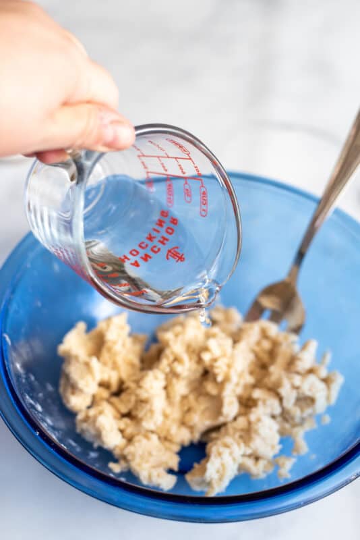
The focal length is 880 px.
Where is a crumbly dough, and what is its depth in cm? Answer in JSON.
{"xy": [194, 395], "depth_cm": 45.2}
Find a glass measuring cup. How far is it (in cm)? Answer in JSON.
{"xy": [140, 219], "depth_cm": 43.1}
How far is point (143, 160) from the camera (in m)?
0.42
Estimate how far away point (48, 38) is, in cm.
34.0
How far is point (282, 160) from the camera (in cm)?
57.5
